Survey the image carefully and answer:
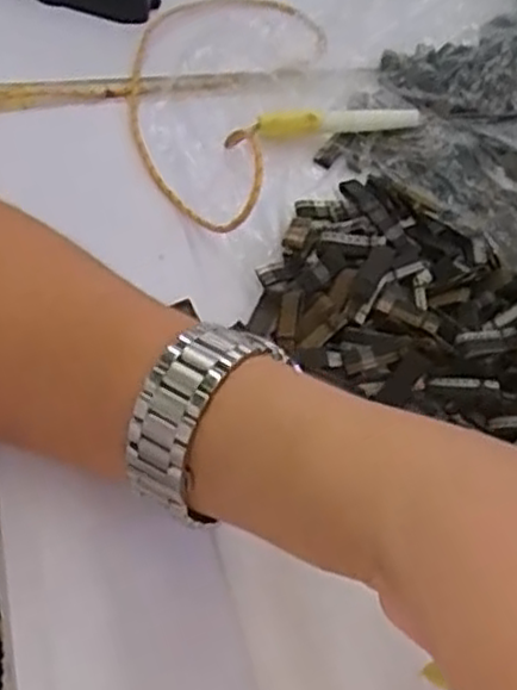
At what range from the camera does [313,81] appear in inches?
18.04

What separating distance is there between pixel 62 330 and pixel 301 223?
0.154 metres

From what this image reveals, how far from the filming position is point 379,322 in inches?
13.88

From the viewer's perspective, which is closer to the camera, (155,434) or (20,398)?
(155,434)

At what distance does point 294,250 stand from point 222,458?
15.7 centimetres

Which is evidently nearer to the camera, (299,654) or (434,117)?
(299,654)

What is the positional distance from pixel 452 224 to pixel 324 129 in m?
0.083

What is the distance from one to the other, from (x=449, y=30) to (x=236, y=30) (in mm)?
117

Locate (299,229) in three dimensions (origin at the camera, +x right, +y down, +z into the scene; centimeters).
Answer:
(1.9, -5.4, 38.6)

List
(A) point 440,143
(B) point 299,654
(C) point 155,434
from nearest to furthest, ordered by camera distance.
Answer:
1. (C) point 155,434
2. (B) point 299,654
3. (A) point 440,143

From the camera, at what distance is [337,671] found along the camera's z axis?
272mm

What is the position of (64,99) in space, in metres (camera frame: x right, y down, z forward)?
(-0.098, -0.124, 0.415)

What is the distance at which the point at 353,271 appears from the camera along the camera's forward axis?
1.190 ft

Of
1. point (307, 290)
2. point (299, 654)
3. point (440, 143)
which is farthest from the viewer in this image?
point (440, 143)

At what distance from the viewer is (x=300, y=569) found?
0.274 metres

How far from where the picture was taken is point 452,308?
362 mm

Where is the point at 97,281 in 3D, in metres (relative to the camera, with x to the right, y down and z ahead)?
(-0.054, -0.021, 0.273)

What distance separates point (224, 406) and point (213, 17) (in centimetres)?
30.3

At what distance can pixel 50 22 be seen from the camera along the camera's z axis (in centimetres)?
46.7

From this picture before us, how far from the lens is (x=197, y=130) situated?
0.419 m

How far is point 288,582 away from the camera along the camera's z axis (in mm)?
274

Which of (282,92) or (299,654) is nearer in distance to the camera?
(299,654)

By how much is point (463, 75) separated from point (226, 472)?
11.08 inches
